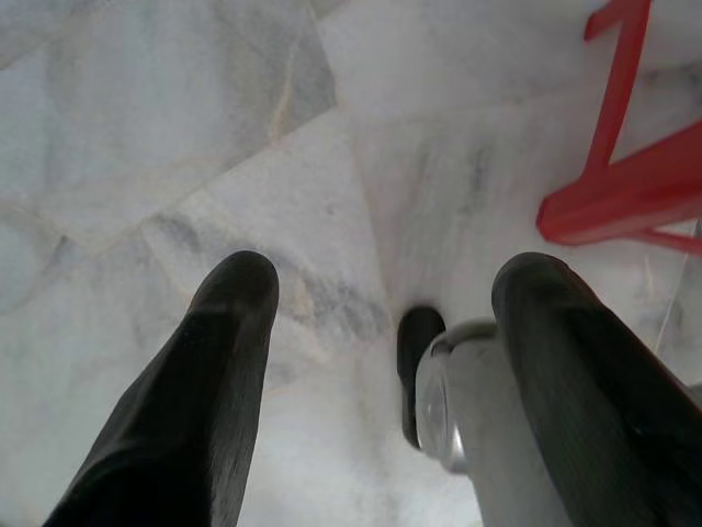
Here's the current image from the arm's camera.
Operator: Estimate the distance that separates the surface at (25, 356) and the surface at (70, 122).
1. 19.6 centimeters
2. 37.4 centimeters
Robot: 2.
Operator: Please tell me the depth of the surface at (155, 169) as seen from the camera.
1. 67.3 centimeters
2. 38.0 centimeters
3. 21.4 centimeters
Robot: 1.
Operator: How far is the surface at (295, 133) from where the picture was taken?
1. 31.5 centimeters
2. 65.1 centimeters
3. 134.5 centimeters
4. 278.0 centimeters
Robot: 2.
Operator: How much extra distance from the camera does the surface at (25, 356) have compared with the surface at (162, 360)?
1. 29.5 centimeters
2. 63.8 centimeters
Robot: 2.
